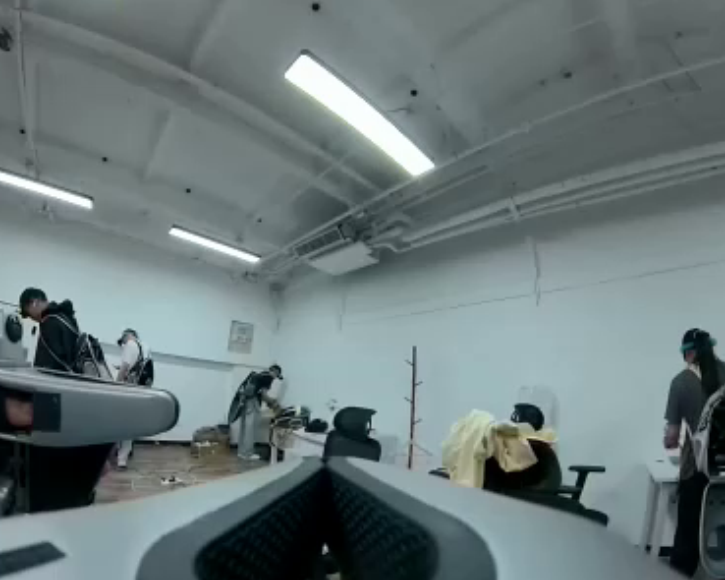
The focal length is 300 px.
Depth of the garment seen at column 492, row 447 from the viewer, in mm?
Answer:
Around 628 mm.
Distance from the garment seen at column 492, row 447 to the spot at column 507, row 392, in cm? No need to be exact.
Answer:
Around 204 cm.
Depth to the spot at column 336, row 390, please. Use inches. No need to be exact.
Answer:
Around 148 in.
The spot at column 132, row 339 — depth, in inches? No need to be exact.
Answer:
Around 106 in.
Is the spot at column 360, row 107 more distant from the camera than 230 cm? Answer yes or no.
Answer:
No.
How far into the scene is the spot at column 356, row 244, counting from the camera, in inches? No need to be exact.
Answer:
Around 131 in.
